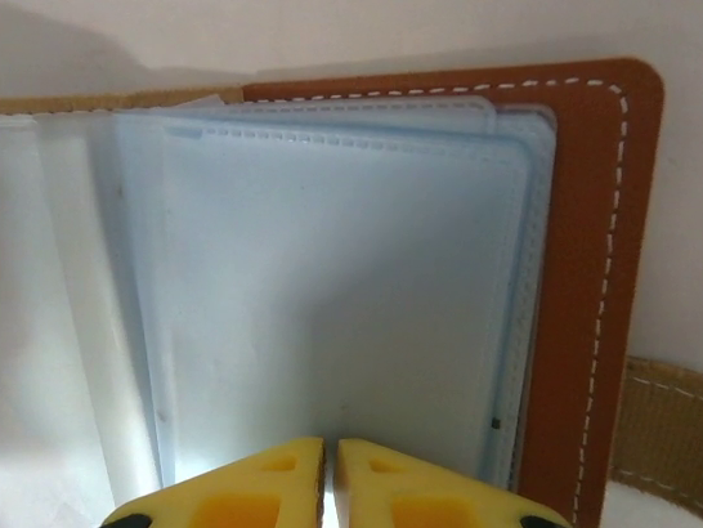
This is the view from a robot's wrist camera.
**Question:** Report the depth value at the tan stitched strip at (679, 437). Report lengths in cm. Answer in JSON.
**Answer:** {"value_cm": 7.3}

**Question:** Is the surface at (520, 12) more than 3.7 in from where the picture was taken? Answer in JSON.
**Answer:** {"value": false}

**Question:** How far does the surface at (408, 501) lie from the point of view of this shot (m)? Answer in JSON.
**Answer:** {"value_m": 0.069}

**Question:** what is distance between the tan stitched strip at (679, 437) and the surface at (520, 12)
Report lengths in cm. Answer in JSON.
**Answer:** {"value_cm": 6.3}

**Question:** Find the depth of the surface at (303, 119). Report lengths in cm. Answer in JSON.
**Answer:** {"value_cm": 7.5}

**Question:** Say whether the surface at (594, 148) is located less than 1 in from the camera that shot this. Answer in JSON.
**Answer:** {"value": false}

